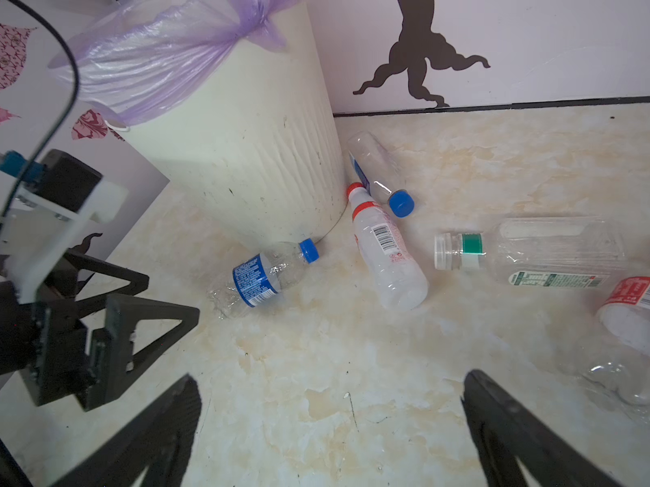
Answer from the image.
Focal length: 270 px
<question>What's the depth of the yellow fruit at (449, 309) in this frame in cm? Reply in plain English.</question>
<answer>I don't see a yellow fruit.</answer>
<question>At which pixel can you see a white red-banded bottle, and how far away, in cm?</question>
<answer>(386, 253), 31.1 centimetres</answer>
